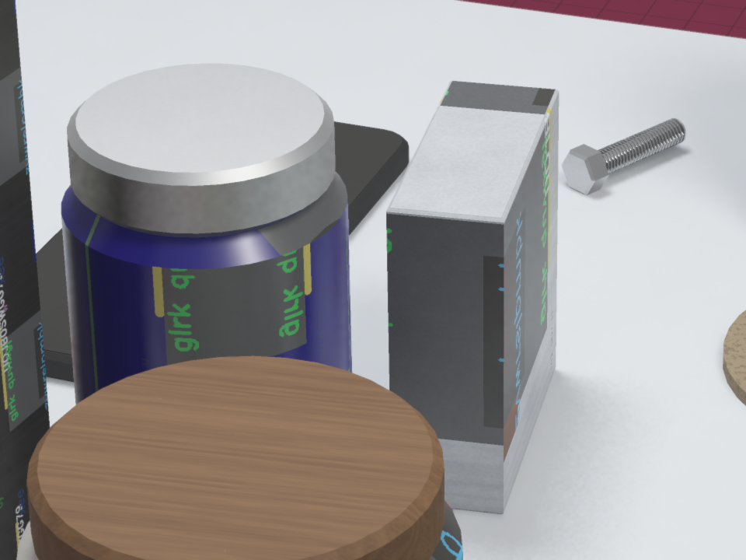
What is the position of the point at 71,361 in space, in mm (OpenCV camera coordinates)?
(-80, 22, 822)

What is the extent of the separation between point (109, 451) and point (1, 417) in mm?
79

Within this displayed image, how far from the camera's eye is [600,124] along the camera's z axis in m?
0.957

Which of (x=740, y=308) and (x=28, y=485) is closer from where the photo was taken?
(x=28, y=485)

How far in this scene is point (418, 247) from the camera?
73.5 cm

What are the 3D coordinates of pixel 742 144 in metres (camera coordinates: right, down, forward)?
(0.112, -0.041, 0.943)

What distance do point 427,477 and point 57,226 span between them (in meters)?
0.369

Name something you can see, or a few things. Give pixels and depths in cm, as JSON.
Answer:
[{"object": "bolt", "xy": [598, 163], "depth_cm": 91.1}]

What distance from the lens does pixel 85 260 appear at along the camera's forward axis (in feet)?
2.131

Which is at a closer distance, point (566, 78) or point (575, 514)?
point (575, 514)

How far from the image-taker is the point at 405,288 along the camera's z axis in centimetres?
74.1

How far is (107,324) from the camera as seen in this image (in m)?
0.652

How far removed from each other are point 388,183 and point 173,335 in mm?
278

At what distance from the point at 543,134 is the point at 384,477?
23.2cm

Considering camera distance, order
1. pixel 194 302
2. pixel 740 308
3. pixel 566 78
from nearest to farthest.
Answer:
pixel 194 302 < pixel 740 308 < pixel 566 78

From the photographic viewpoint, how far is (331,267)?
25.81 inches

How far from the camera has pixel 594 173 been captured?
910mm

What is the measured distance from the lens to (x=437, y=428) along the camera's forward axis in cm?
75.8
